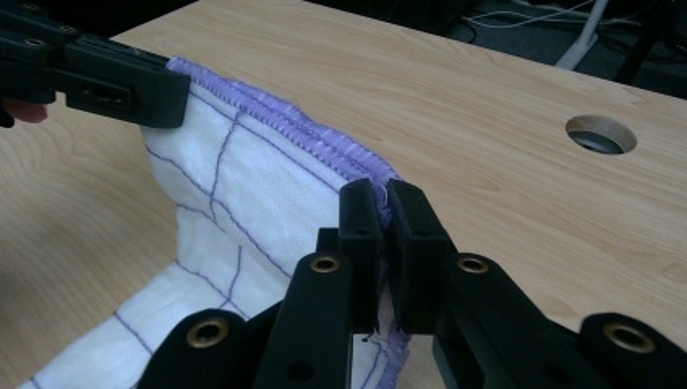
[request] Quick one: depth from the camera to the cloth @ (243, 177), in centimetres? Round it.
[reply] It's 12 cm away.
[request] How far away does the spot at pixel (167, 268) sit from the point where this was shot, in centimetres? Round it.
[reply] Roughly 22 cm.
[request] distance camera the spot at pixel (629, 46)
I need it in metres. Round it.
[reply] Approximately 1.52 m.
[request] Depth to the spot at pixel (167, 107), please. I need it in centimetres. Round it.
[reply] 12 cm or so.
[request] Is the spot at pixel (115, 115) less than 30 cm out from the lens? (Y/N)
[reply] Y
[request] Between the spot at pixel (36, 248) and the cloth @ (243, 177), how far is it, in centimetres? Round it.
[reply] I'd say 22 cm.
